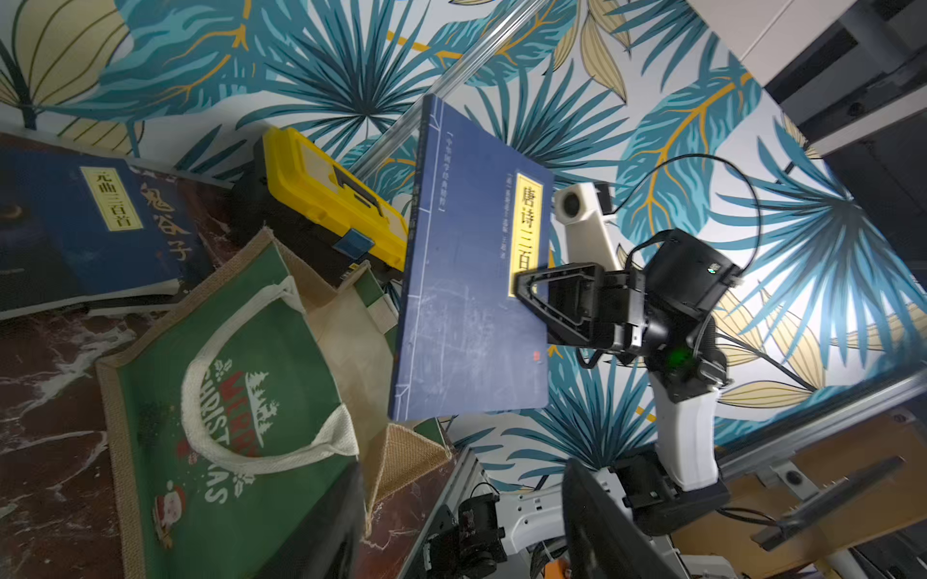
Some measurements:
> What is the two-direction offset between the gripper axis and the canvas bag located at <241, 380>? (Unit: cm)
left 19.6cm, down 11.0cm
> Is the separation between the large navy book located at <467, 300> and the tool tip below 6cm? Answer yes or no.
no
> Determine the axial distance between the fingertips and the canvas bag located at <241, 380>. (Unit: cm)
15.9cm
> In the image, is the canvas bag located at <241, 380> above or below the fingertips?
above
